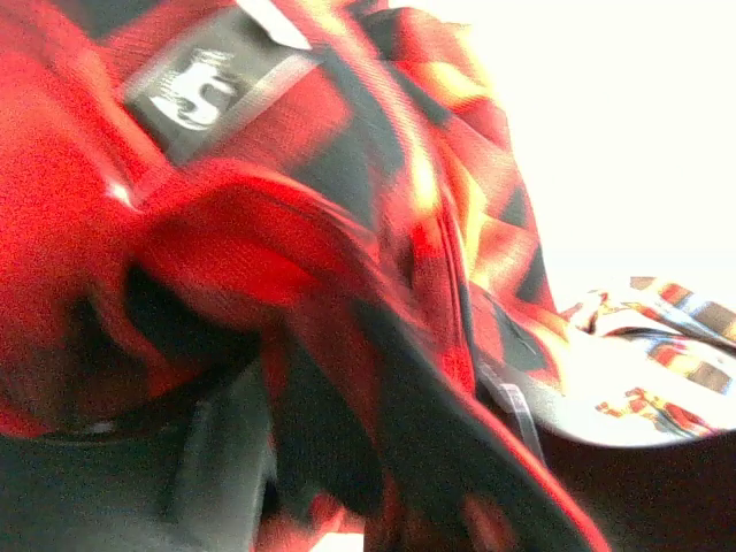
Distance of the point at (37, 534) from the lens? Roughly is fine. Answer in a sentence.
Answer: That's 4 cm.
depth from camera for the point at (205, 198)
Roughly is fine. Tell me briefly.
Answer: Depth: 8 cm.
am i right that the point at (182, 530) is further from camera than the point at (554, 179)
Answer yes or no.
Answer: no
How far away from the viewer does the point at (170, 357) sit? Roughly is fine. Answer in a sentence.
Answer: It's about 9 cm away.
